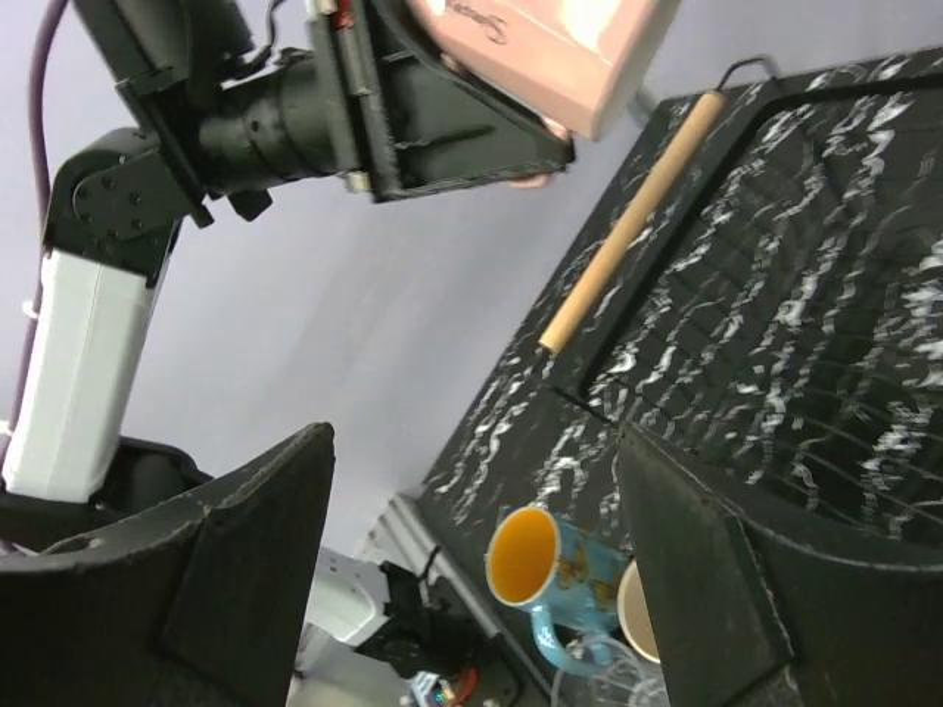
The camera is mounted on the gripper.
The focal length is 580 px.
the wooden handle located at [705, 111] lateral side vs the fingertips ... Right.
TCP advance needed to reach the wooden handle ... 377 millimeters.
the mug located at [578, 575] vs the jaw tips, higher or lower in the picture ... Lower.
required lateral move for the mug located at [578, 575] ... Right.
